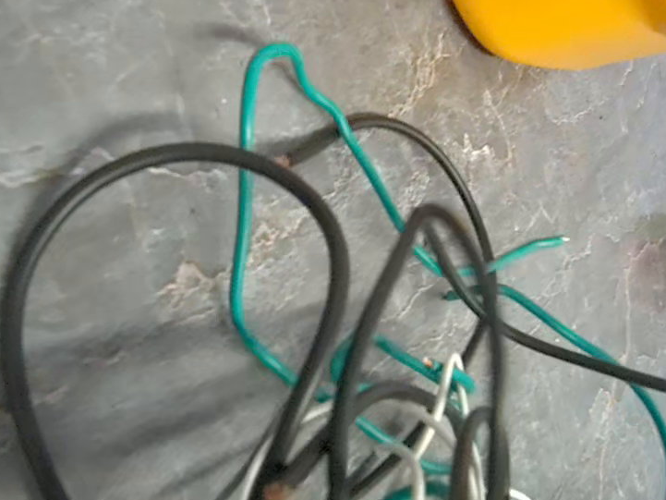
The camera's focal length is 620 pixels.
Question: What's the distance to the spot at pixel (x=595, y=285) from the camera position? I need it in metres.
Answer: 0.297 metres

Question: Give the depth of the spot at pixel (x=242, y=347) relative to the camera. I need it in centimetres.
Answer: 13.3 centimetres

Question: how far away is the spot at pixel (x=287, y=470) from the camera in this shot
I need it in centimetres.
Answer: 12.8 centimetres

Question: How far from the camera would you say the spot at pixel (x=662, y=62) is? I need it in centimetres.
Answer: 43.0 centimetres

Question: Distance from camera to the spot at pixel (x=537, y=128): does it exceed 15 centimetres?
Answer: Yep

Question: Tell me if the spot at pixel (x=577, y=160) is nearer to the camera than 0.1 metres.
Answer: Nope

